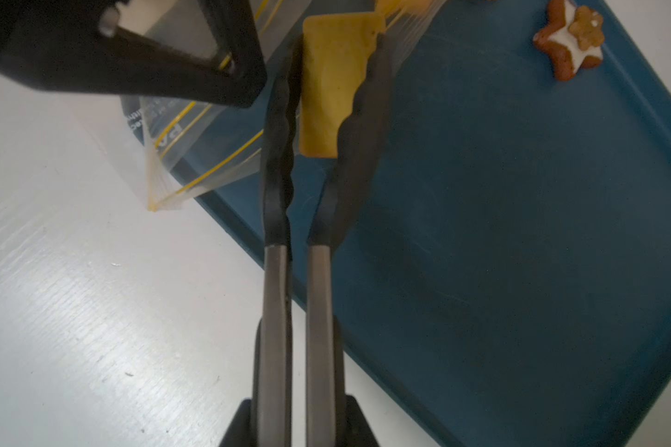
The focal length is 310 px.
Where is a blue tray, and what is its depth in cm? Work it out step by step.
Location: (533, 257)
Edge pixels: (406, 410), (645, 62)
Size in pixels = √((645 - 406)² + (410 - 62)²) = 422 px
True size ≈ 27.5 cm
Depth = focal length × true size / size in pixels = 310 × 27.5 / 422 = 20.2 cm
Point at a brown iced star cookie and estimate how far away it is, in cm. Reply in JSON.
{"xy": [570, 39], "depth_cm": 20.1}
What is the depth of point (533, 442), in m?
0.213
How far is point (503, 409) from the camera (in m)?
0.208
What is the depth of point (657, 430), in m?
0.236
